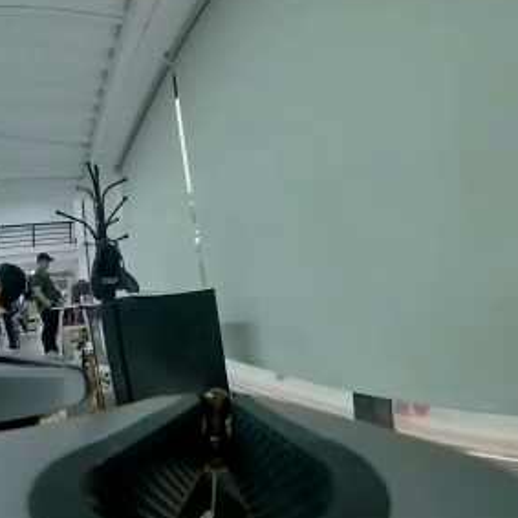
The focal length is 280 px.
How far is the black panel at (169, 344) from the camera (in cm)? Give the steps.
Actual span ≈ 38.7 cm
Edge pixels: (106, 352), (221, 338)
Span in the image = sqrt((221 - 106)^2 + (352 - 338)^2) = 116 px
Depth = focal length * actual span / span in the image = 280 * 38.7 / 116 = 93.4 cm
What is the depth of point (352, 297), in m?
0.743
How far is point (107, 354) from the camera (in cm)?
77.9
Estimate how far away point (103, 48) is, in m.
1.704
